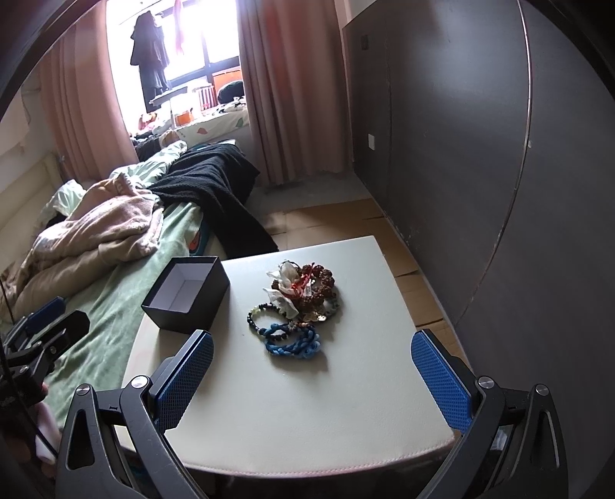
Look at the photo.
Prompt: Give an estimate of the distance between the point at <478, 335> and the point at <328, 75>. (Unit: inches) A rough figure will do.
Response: about 63 inches

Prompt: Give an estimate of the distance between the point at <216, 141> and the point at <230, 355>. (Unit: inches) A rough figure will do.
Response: about 66 inches

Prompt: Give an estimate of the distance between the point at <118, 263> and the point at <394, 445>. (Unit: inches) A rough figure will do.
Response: about 27 inches

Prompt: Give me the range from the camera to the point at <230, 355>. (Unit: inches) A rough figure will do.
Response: about 11 inches

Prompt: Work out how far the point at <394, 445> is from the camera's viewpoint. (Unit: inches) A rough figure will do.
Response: about 7 inches

